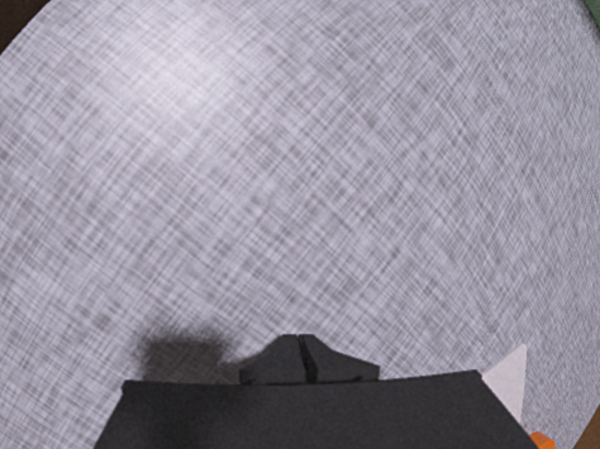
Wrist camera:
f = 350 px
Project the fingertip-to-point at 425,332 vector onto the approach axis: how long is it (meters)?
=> Approximately 0.026m.
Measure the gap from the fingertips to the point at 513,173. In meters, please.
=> Approximately 0.180m.
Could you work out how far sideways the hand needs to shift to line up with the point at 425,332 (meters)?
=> Right 0.079m.
